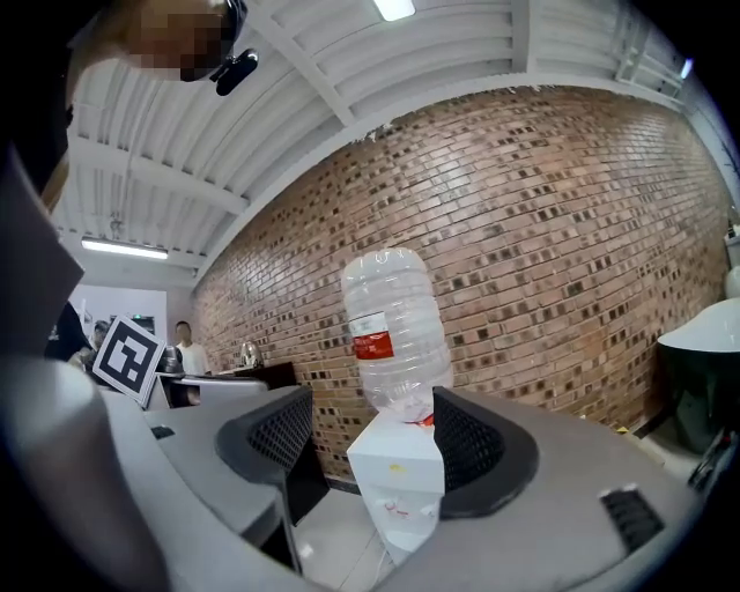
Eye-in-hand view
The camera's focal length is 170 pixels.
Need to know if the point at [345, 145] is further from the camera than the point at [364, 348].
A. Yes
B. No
A
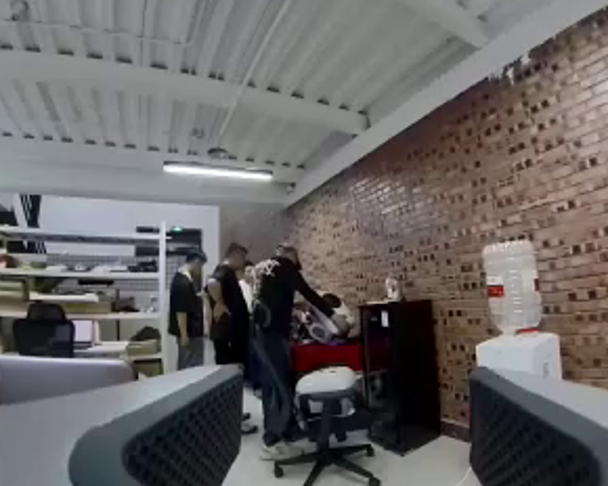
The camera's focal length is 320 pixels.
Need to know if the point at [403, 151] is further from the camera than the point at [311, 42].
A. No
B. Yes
B
